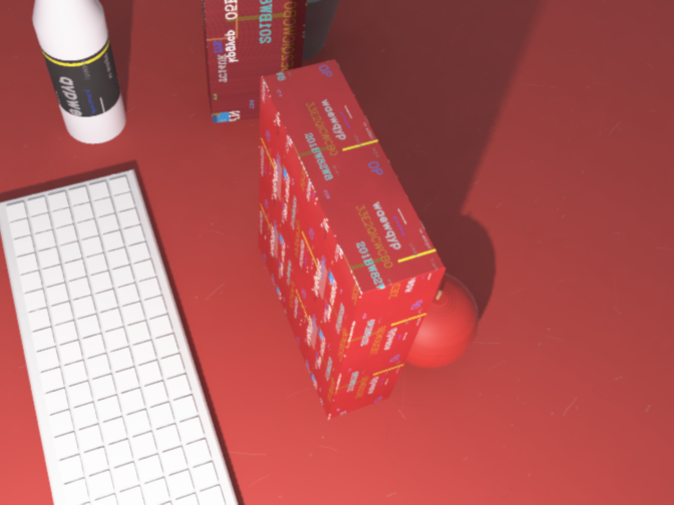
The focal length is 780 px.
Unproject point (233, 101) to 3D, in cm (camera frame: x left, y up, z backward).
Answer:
(10.2, 14.9, -76.6)

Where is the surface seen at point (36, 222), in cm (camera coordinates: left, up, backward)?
(27.1, 2.7, -69.0)

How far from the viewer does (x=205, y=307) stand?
0.682m

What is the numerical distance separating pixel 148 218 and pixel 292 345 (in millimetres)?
178

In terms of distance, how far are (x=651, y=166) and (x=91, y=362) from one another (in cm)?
57.7

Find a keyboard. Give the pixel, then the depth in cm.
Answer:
(108, 351), 63.8 cm

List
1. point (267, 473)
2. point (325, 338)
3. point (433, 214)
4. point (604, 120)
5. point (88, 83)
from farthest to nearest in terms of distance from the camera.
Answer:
point (604, 120), point (433, 214), point (88, 83), point (267, 473), point (325, 338)

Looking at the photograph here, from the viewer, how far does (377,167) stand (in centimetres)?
49.7

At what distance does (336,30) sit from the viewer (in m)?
0.869

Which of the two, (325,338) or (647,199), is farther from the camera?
(647,199)

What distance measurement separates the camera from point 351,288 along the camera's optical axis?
0.462 meters

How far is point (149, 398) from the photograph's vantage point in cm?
61.8

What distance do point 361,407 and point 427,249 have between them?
0.223 meters

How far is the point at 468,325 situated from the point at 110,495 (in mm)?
306

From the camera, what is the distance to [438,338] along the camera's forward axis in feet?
2.024

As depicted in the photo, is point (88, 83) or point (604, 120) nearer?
point (88, 83)

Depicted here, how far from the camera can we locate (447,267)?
28.60 inches

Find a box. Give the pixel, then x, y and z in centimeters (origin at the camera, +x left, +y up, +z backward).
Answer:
(339, 237), at (-0.1, 0.9, -46.7)

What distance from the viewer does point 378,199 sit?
0.484m
